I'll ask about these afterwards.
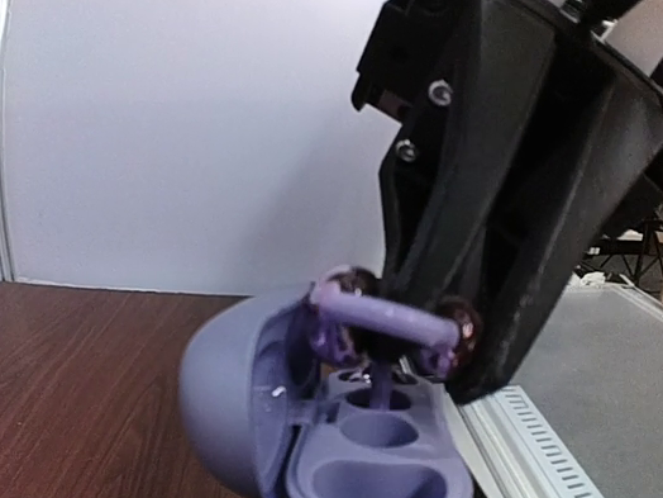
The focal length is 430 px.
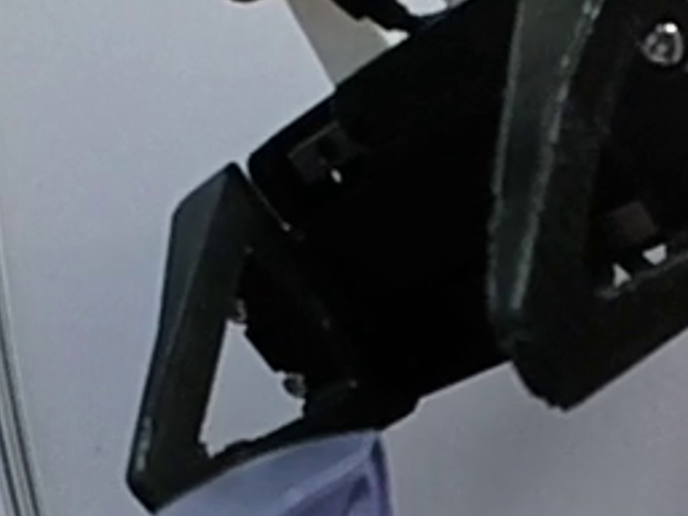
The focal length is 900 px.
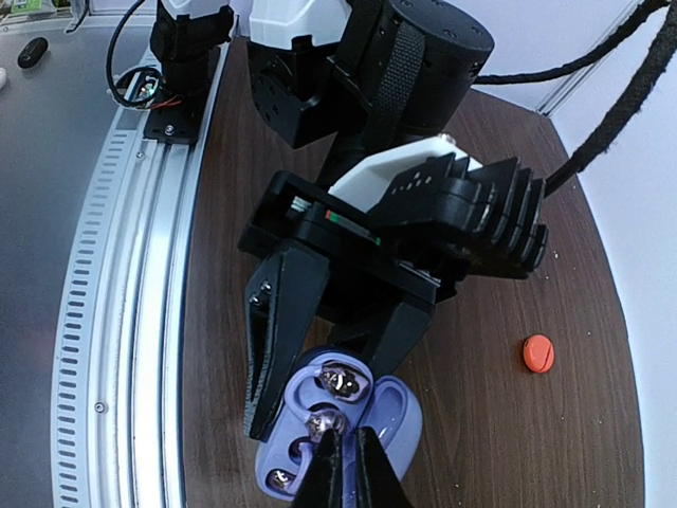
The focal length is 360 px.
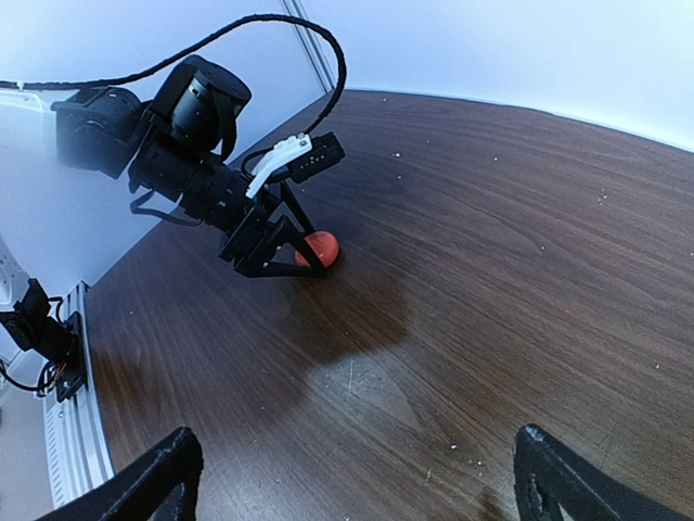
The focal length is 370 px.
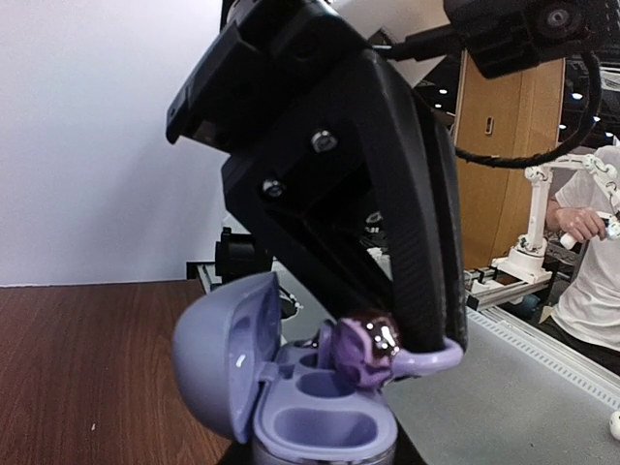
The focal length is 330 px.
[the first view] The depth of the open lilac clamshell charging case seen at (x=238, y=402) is 1.8 in.
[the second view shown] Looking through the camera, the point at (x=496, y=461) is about 29.0 in away.
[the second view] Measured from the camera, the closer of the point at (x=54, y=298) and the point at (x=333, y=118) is the point at (x=333, y=118).
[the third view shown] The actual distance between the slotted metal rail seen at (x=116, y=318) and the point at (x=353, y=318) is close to 9.9 in.
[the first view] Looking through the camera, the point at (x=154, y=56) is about 24.4 in away.
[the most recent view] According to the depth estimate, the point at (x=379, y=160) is 2.8 in from the camera.
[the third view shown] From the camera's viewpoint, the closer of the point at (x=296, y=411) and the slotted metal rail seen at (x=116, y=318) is the point at (x=296, y=411).
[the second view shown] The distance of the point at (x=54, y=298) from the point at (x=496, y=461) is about 18.1 in.
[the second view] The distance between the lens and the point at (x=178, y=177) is 32.2 in.
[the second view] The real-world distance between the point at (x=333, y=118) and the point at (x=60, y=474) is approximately 31.5 in.
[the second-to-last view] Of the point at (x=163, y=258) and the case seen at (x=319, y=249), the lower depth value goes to the case seen at (x=319, y=249).
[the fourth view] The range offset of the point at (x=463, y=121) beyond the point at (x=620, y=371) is 11.5 in.
